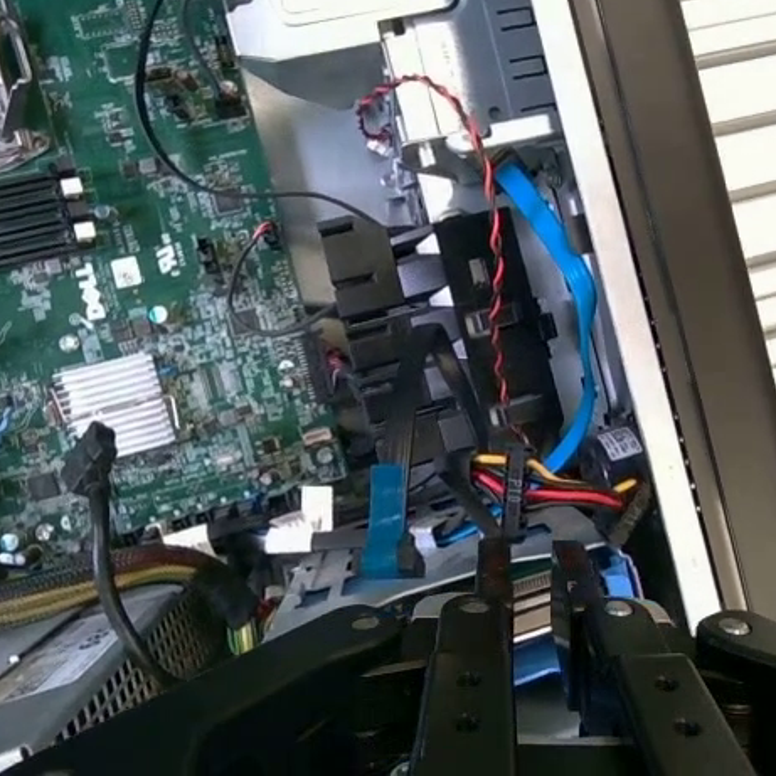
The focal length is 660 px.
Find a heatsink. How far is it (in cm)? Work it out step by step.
Position in the image: (118, 393)
Opposite edges: (64, 419), (169, 397)
Span in pixels = √((169 − 64)² + (419 − 397)²) = 107 px
Physical span ≈ 4.7 cm
Distance from the camera = focal length × physical span ÷ span in pixels = 660 × 4.7 ÷ 107 = 29.0 cm
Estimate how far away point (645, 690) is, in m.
0.084
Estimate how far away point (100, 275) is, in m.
0.313
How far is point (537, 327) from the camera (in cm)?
25.4
